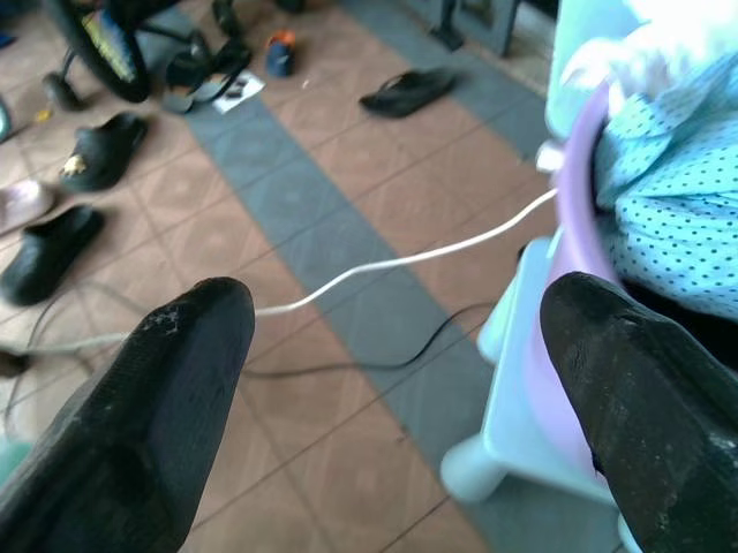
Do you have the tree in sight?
No.
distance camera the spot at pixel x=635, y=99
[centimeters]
26.9
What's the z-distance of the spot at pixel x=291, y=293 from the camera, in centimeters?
91.9
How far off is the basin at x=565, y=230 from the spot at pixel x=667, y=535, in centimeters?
21.1
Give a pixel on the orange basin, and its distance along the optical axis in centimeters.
Not in view.
